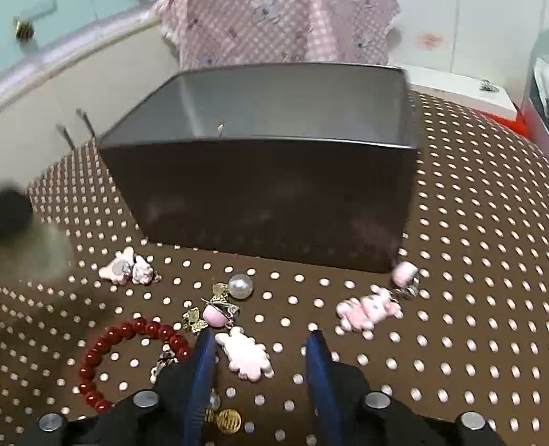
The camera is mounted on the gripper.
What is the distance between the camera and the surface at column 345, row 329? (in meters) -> 0.125 meters
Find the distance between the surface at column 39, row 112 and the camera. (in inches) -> 22.1 inches
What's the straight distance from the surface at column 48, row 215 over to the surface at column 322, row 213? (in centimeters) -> 21.1 centimeters
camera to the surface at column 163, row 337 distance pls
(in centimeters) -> 12.7 centimeters
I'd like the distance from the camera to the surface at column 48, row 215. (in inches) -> 8.3 inches
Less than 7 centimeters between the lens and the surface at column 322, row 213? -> No
